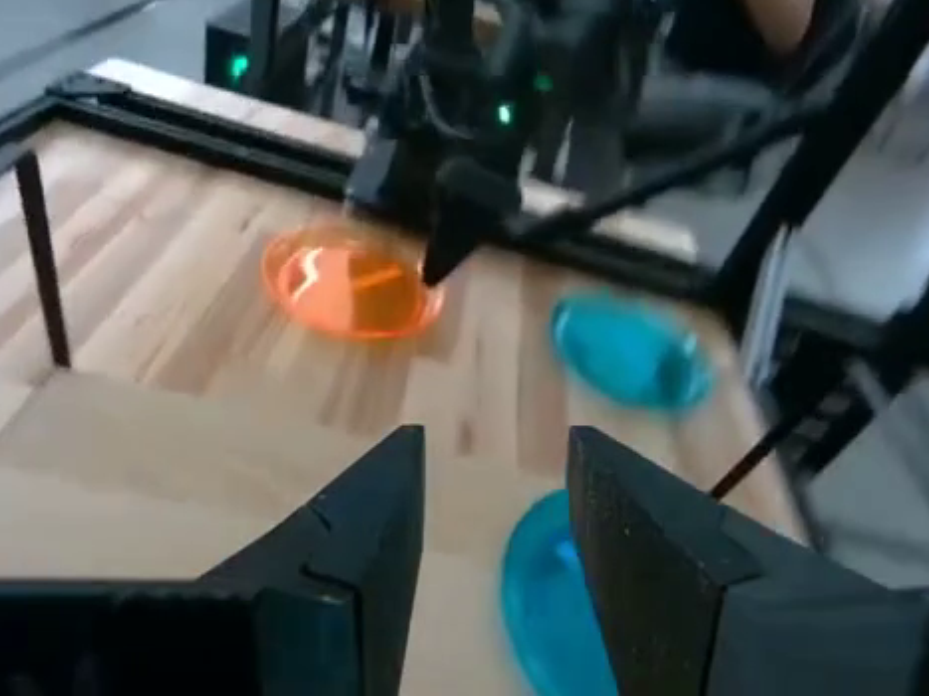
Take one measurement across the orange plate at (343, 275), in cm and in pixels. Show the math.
Actual size ~ 16.5 cm
Opposite edges: (265, 254), (437, 311)
Size in pixels = sqrt((437 - 265)**2 + (311 - 254)**2) = 181 px
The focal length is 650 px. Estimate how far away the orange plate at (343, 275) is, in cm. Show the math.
Distance = focal length * actual size / size in pixels = 650 * 16.5 / 181 = 59.3 cm
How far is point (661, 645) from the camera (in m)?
0.072
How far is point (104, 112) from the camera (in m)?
0.668
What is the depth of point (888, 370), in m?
0.755
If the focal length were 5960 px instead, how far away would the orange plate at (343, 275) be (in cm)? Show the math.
Distance = focal length * actual size / size in pixels = 5960 * 16.5 / 181 = 543.3 cm
